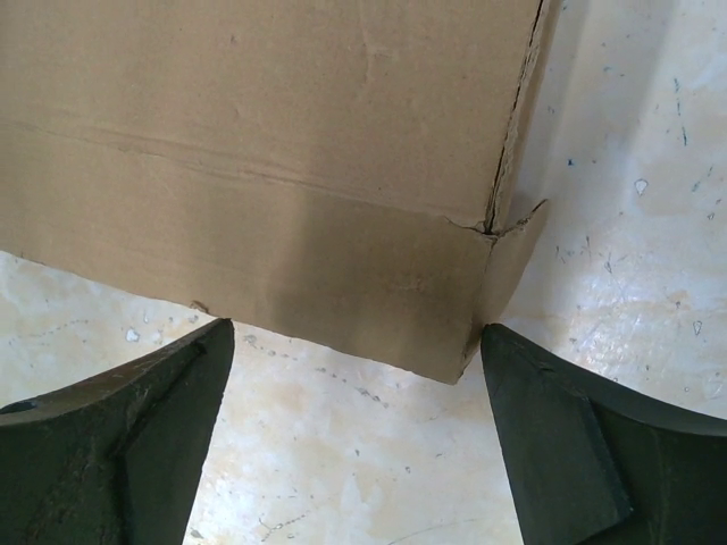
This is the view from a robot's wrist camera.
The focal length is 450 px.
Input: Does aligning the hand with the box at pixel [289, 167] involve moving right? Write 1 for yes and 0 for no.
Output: 0
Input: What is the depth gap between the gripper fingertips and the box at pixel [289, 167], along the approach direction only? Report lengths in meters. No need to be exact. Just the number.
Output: 0.04
